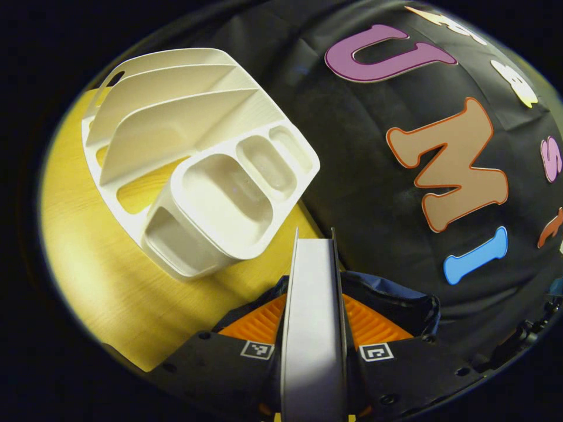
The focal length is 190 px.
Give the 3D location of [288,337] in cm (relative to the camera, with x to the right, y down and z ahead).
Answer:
(0.0, 7.9, 8.3)

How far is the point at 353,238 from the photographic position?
527 millimetres

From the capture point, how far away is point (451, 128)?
243 mm

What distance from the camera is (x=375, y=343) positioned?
6.2 centimetres

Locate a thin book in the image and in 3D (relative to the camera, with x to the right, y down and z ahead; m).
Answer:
[312, 293], at (0.018, 0.062, 0.112)

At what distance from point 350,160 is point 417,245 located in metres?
0.348

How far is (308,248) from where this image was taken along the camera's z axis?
0.152 meters

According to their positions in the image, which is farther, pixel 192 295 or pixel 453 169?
pixel 453 169

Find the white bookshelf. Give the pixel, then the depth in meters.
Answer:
[200,158], 0.146 meters

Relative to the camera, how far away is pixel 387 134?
336 millimetres

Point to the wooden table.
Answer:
(95, 281)

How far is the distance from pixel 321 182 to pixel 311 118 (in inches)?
7.84

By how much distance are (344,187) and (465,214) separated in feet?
1.204

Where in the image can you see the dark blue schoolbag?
[393, 295]

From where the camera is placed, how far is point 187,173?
0.138m

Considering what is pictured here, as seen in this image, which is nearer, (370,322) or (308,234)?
(370,322)

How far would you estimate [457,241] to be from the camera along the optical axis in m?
0.370

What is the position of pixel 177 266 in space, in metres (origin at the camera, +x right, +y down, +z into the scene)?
(-0.132, 0.075, 0.198)

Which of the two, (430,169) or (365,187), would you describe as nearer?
(430,169)

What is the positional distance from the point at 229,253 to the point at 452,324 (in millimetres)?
921

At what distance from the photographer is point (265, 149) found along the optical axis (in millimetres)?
213
